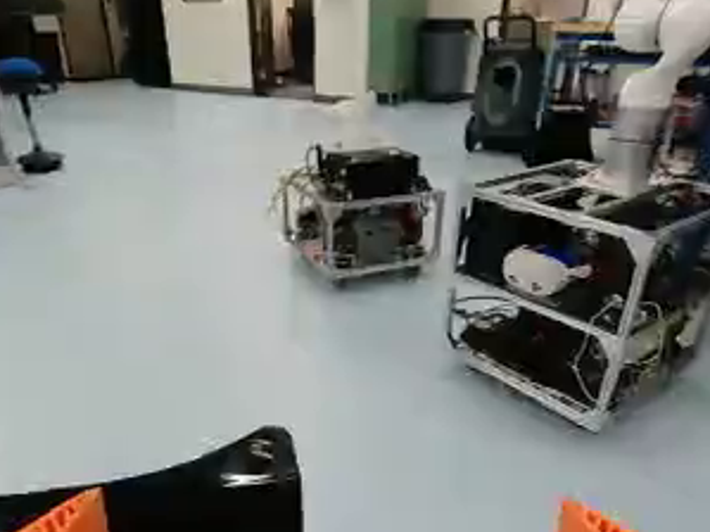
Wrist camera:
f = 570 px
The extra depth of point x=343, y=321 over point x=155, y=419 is 1.9 feet.
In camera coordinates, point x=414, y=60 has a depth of 25.9 feet.
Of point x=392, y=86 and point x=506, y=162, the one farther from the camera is point x=392, y=86.
